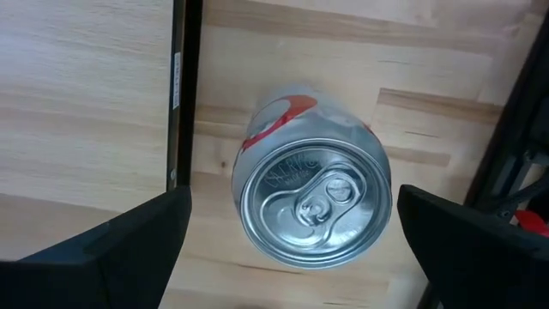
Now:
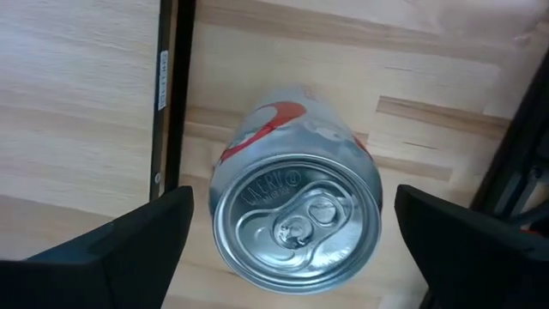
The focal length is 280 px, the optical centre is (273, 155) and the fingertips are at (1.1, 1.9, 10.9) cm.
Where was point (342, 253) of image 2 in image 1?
[357, 229]
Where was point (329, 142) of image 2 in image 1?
[342, 128]
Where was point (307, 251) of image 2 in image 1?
[326, 227]
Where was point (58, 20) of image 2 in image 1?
[75, 27]
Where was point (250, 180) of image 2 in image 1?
[273, 164]
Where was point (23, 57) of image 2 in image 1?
[41, 64]
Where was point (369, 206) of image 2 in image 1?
[380, 184]
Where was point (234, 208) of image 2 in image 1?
[258, 191]
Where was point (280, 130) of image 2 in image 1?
[297, 119]
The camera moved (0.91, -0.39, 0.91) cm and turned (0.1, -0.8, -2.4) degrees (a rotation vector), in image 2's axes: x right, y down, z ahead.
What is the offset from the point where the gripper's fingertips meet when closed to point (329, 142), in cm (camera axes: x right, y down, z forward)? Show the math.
In image 1: (342, 128)
Lens distortion: small
Without the rotation = (342, 128) rotated by (-0.1, 0.8, 2.4) degrees = (347, 131)
Disparity in x = 347 - 329 = 18 px
Pixels from centre = 347 - 273 = 74 px
Depth = (focal length * move right - pixels from centre * move ahead) / disparity = (280 * 0.91 - 74 * 0.91) / 18 = (254.8 - 67.34) / 18 = 187.46 / 18 = 10.4 cm
Right of the camera = (x - centre x) * depth / focal length = (329 - 273) * 10.4 / 280 = 2.1 cm
Down from the camera = (y - centre y) * depth / focal length = (142 - 155) * 10.4 / 280 = -0.5 cm
From the fingertips = (right, down, depth) - fingertips = (2.1, -0.5, 10.4) - (1.1, 1.9, 10.9) = (1.0, -2.4, -0.5) cm
Between the fingers? no
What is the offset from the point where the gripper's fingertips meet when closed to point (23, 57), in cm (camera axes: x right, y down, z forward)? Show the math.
In image 1: (41, 64)
Lens distortion: small
Without the rotation = (41, 64) rotated by (-0.1, 0.8, 2.4) degrees = (52, 56)
Disparity in x = 52 - 23 = 29 px
Pixels from centre = 52 - 273 = -221 px
Depth = (focal length * move right - pixels from centre * move ahead) / disparity = (280 * 0.91 - (-221) * 0.91) / 29 = (254.8 - (-201.11)) / 29 = 455.91 / 29 = 15.7 cm
Right of the camera: about -14.2 cm
Down from the camera: about -5.6 cm
From the fingertips = (right, down, depth) - fingertips = (-14.2, -5.6, 15.7) - (1.1, 1.9, 10.9) = (-15.3, -7.5, 4.8) cm
Between the fingers? no
